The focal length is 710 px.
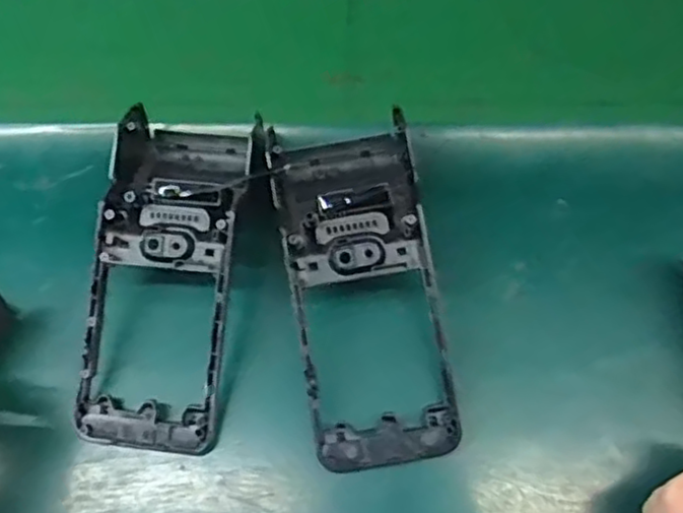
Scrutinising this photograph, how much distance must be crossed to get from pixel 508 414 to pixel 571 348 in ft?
0.159

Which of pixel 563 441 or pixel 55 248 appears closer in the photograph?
pixel 563 441

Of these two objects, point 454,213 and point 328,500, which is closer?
point 328,500

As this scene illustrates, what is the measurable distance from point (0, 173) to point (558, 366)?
352mm

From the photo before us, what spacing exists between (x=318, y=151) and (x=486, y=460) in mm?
198

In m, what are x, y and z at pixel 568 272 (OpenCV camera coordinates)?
(0.126, 0.009, 0.390)

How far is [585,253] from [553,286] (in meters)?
0.028

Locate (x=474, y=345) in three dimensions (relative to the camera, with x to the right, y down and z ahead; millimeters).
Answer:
(71, 48, 376)

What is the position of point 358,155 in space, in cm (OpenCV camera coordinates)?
(1.0, -5.9, 41.1)

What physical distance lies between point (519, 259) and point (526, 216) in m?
0.025

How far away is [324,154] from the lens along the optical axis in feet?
1.374

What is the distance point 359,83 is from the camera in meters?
0.487

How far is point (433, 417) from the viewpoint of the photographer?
0.353 m

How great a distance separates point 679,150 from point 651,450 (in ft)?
0.552

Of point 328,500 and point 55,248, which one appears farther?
point 55,248

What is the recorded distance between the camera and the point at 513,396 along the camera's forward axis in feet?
1.207

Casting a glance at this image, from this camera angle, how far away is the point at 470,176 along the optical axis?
40.0 centimetres

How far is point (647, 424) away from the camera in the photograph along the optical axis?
35.4 cm

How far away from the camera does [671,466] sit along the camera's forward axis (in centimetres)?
34.6

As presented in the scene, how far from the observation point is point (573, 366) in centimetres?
36.9

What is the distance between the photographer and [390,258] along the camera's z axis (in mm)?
361
